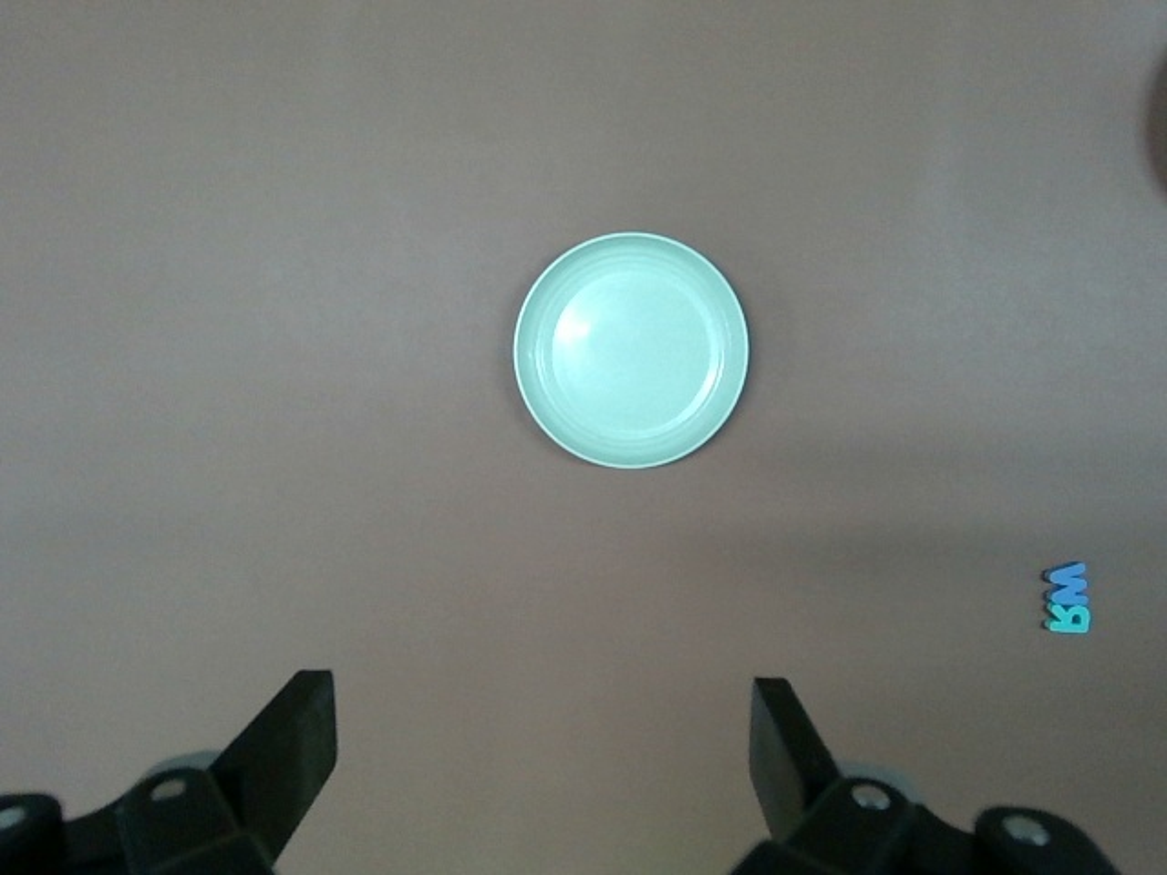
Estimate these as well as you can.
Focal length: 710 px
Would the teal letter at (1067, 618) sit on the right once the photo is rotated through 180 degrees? no
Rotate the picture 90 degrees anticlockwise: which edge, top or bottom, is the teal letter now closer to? top
